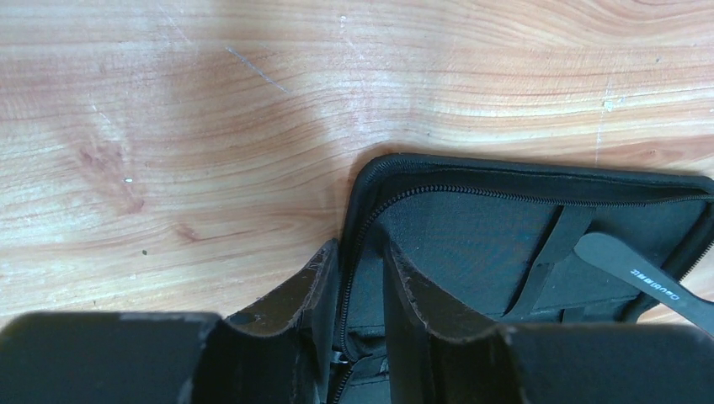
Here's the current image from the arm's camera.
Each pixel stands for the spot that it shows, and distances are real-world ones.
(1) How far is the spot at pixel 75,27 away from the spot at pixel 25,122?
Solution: The distance is about 1.2 in.
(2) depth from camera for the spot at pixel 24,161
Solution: The spot at pixel 24,161 sits about 4.0 in away.
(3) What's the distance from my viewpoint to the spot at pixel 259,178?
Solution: I'd say 5.0 in.
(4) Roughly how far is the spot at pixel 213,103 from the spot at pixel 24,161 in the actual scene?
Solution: About 2.1 in apart.
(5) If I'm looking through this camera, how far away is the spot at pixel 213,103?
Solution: The depth is 4.3 in.
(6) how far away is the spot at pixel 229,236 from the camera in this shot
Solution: Its depth is about 5.3 in.
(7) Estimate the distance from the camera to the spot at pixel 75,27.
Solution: Around 3.6 in.
